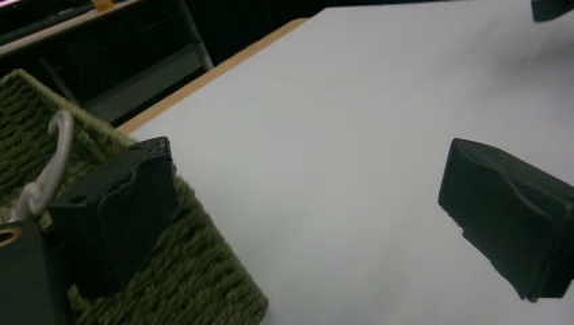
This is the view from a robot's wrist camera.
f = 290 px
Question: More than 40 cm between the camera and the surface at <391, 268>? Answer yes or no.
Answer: no

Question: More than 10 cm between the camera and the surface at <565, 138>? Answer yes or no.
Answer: yes

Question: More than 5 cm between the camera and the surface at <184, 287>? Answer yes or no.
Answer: yes

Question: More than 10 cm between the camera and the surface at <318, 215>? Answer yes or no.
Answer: yes

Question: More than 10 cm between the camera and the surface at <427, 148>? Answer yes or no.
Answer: yes

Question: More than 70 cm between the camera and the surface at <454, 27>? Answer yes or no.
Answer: no

